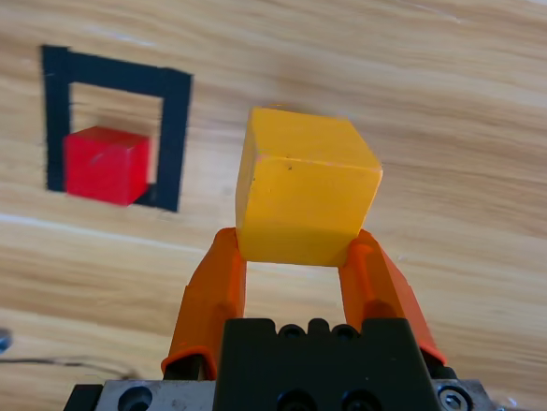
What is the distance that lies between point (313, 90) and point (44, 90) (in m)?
0.19

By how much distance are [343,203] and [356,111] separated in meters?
0.16

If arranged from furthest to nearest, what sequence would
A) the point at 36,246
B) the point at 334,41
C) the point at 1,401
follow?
the point at 1,401, the point at 36,246, the point at 334,41

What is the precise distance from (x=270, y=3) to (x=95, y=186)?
0.529 ft

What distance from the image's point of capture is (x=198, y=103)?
0.26 m

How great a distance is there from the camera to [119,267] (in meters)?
0.30

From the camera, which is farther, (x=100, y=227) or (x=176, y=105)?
(x=100, y=227)

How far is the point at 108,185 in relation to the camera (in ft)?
0.77

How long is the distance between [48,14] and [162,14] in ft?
0.24

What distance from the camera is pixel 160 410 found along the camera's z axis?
7.3 centimetres

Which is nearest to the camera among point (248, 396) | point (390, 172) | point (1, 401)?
point (248, 396)

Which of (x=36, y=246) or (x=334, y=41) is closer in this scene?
(x=334, y=41)

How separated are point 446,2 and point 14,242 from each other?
36.2cm

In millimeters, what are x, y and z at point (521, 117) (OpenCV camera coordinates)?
(174, -62, 256)

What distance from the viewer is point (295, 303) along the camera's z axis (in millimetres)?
311

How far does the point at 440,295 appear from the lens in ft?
1.00

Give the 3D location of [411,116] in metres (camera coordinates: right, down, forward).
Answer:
(0.097, -0.062, 0.257)

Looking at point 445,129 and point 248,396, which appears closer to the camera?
point 248,396

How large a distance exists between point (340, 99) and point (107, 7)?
0.16 meters

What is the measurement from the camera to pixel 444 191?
0.28m

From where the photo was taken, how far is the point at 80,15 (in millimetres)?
240

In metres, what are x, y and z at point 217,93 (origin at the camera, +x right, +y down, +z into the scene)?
(-0.038, -0.077, 0.254)

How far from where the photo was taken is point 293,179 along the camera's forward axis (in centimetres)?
10.5
